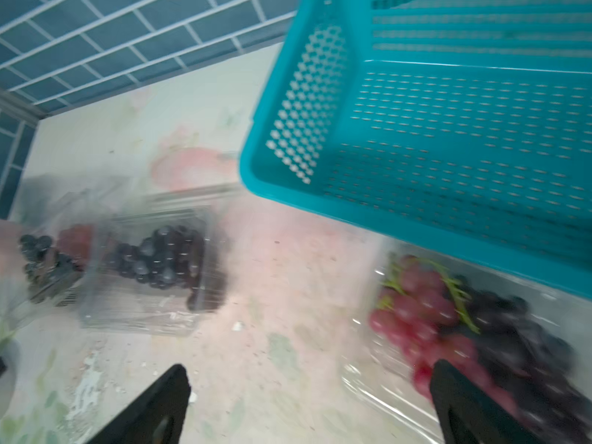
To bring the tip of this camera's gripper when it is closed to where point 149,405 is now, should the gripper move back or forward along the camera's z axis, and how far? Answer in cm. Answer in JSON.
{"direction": "back", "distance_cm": 1.9}

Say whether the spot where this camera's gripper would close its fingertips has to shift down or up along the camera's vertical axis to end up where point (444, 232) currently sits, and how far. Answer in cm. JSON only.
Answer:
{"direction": "up", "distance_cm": 4.6}

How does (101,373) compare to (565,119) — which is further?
(101,373)

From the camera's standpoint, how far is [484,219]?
9.55 inches

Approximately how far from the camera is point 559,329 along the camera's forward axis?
0.205 metres

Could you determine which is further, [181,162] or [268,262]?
[181,162]

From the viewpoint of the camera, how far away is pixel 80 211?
466 millimetres

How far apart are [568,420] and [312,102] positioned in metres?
0.310

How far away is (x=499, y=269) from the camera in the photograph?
0.144 m

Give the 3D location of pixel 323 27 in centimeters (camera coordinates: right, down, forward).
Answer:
(2.9, -18.7, 26.1)

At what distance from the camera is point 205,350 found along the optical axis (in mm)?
308

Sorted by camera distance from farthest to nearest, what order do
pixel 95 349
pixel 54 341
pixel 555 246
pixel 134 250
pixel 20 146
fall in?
pixel 20 146 > pixel 54 341 > pixel 95 349 > pixel 134 250 > pixel 555 246

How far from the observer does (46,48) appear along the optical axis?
1.595ft

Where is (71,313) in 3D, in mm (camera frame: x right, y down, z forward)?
(-357, 137, 403)

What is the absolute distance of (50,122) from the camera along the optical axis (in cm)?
59.1

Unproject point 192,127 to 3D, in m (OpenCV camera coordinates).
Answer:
(-0.173, -0.147, 0.425)

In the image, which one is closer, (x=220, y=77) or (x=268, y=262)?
(x=268, y=262)

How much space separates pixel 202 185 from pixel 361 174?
23.6cm

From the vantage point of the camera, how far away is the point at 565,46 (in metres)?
0.242

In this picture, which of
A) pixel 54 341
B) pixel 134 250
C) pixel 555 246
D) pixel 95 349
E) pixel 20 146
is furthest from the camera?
pixel 20 146

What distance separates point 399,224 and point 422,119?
18.2 cm

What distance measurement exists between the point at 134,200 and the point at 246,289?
26.0cm

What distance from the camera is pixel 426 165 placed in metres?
0.276

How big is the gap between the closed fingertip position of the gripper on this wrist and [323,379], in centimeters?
19.2

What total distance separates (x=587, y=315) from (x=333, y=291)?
215 mm

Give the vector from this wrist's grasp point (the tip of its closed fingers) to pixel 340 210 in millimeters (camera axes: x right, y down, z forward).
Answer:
(31, -60, 94)

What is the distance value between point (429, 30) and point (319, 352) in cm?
34.9
